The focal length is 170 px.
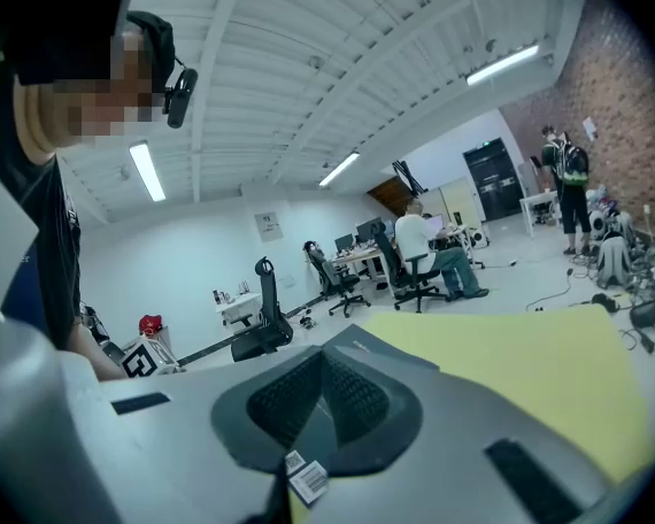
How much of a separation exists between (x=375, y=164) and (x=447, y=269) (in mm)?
3220

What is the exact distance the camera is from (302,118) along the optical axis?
212.6cm

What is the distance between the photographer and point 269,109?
1.746 m

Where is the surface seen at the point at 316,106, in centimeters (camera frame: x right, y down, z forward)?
(-13.1, -217.6, 194.7)

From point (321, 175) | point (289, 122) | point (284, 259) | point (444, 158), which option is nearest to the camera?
point (289, 122)

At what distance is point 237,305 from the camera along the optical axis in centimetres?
206.2

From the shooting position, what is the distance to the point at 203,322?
2.595 meters

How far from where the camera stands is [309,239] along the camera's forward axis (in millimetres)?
4073

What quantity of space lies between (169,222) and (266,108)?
8.437 feet

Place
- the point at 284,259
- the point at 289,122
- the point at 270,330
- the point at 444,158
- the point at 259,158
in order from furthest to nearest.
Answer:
the point at 444,158
the point at 284,259
the point at 259,158
the point at 289,122
the point at 270,330

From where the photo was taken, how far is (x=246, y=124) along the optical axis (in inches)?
72.43

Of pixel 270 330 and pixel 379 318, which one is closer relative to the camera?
pixel 379 318

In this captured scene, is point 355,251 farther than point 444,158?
No

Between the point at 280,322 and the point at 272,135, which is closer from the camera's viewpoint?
the point at 280,322

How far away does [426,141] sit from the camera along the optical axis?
297.1 cm

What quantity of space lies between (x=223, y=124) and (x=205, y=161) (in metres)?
0.814

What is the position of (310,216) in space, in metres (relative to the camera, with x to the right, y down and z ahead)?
(-0.409, -1.129, 4.218)

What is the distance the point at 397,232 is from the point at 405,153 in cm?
274.2

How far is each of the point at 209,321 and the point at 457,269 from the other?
379.9cm

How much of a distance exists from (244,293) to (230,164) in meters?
2.321

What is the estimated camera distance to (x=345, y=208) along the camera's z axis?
16.207 ft

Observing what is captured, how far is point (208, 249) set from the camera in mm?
2833

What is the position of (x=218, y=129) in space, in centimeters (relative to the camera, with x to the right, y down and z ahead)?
(-139.6, -174.3, 170.1)
